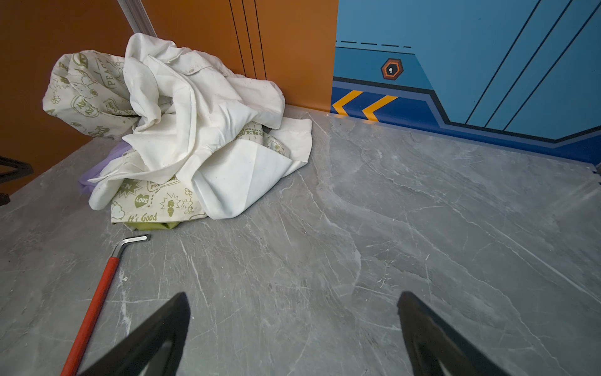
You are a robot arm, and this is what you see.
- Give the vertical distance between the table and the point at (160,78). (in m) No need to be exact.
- About 0.15 metres.
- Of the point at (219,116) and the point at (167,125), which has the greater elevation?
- The point at (219,116).
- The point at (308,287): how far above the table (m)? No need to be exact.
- About 0.00 metres.
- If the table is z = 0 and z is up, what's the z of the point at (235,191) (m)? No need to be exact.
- About 0.04 metres.
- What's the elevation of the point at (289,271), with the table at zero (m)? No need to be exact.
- About 0.00 metres.
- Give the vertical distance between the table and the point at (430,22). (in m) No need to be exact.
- About 0.19 metres.
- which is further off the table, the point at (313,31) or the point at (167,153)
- The point at (313,31).
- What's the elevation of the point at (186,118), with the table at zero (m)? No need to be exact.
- About 0.13 metres.
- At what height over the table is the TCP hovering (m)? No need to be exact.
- About 0.22 metres.
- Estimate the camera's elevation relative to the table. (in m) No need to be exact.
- About 0.33 metres.
